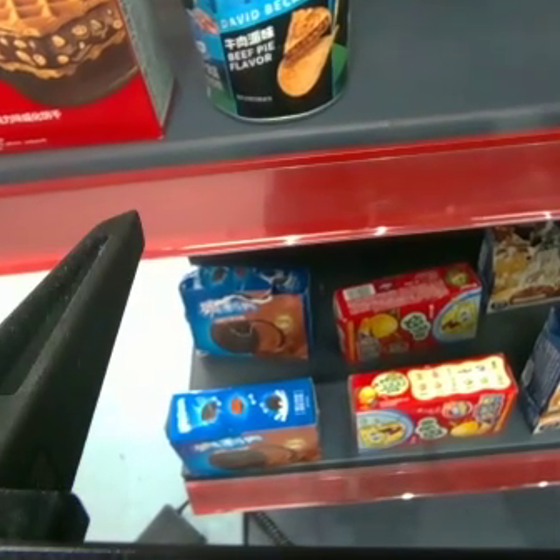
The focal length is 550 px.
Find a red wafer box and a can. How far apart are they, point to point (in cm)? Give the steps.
Red wafer box: pixel (17, 44), depth ≈ 20.6 cm
Can: pixel (265, 4), depth ≈ 20.7 cm
Gap in the image plane ≈ 9.6 cm
Depth gap = 20.7 − 20.6 = 0.1 cm
Straight-line distance = √(gap in the image plane² + depth gap²) = √(9.6² + 0.1²) = 9.6 cm
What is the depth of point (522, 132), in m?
0.23
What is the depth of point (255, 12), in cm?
20.9
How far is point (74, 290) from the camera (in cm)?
10.0
